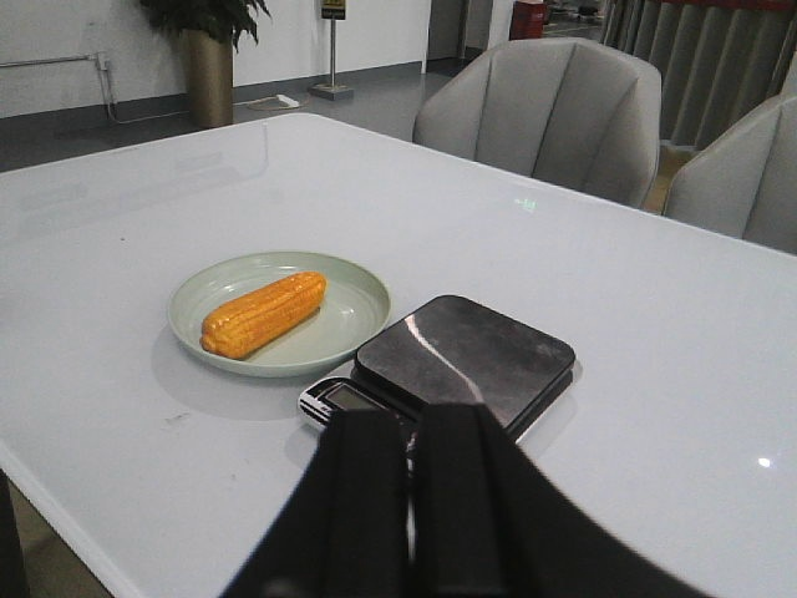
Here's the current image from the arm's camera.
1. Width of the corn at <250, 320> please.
1.7 inches
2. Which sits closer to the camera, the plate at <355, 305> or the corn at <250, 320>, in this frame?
the corn
